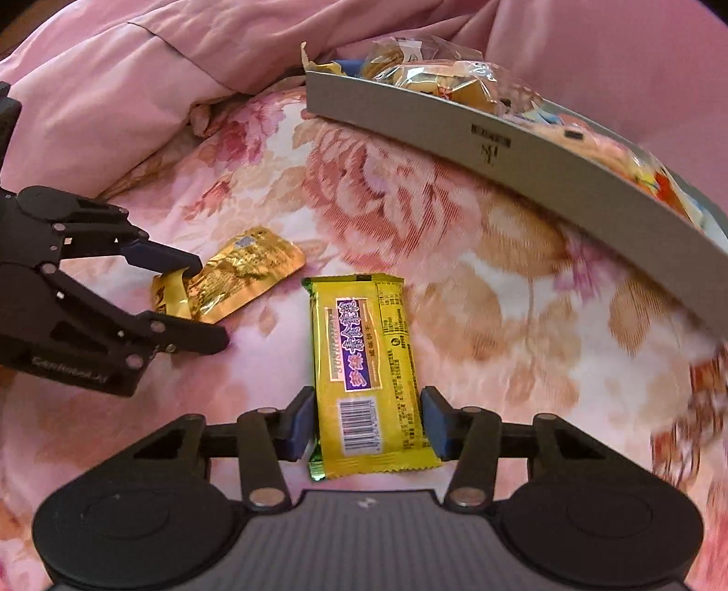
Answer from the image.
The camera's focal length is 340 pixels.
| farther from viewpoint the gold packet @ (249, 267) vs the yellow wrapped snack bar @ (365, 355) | The gold packet |
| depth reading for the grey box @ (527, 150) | 14.5 cm |
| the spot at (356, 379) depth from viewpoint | 13.3 cm |
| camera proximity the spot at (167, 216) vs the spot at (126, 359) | The spot at (126, 359) |
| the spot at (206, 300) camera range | 18.6 cm |
